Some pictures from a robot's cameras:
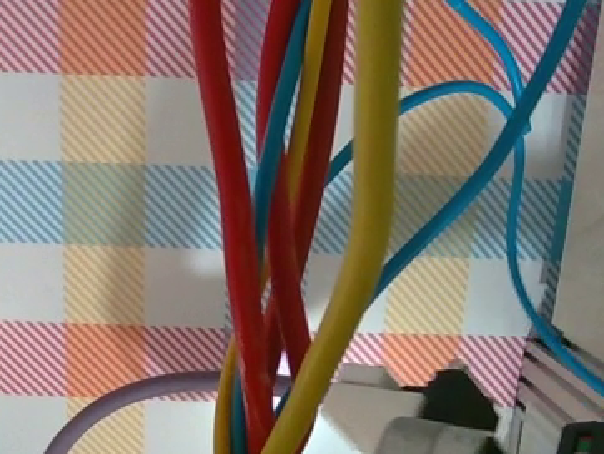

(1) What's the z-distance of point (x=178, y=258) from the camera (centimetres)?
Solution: approx. 69 cm
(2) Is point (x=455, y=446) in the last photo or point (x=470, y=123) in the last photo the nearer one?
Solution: point (x=455, y=446) in the last photo
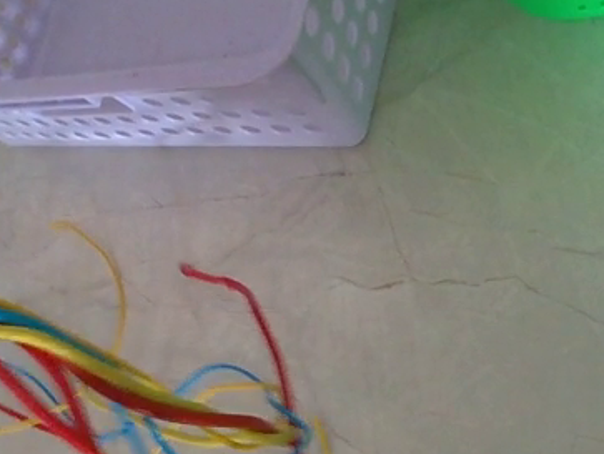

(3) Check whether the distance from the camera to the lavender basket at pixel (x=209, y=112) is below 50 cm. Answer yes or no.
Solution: yes
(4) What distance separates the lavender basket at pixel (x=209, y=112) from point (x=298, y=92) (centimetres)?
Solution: approx. 5 cm
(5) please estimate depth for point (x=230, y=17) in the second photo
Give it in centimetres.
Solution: approx. 34 cm
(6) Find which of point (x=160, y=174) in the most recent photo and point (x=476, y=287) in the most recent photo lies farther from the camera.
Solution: point (x=160, y=174) in the most recent photo
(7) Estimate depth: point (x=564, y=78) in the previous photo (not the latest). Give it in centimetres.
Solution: approx. 70 cm
